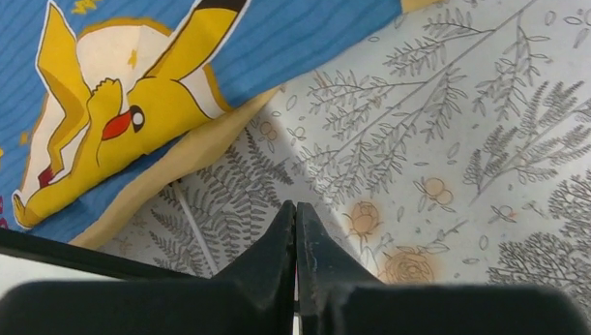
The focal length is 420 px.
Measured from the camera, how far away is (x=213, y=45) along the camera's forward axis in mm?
256

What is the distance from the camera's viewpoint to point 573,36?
0.186m

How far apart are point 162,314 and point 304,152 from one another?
225 mm

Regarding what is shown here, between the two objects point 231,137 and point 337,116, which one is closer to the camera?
point 337,116

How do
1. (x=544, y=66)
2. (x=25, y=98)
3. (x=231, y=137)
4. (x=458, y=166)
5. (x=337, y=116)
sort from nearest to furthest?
(x=544, y=66), (x=458, y=166), (x=337, y=116), (x=231, y=137), (x=25, y=98)

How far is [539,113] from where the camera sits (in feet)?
0.643

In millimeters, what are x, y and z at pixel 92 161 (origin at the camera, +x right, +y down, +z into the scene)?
(-151, -5, 311)

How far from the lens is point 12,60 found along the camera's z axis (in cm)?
36.6

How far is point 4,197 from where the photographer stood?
37.6 cm

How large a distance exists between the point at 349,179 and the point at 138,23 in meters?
0.181

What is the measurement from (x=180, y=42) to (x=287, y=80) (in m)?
0.080

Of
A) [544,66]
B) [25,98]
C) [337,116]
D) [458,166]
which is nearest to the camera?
[544,66]

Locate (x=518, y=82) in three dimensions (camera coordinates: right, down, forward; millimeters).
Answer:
(108, -41, 198)

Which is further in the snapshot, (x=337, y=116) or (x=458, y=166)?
(x=337, y=116)

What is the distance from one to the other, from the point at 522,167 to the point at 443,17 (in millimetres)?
84

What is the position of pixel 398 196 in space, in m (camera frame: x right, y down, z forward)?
(0.058, 0.016, 0.232)

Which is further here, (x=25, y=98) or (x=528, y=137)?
(x=25, y=98)

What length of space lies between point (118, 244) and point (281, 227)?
0.273 meters

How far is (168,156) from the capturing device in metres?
0.281

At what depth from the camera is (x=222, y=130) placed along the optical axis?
10.46 inches

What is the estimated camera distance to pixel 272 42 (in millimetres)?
239

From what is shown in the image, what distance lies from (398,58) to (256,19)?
0.276 ft

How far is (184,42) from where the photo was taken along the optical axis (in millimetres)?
267
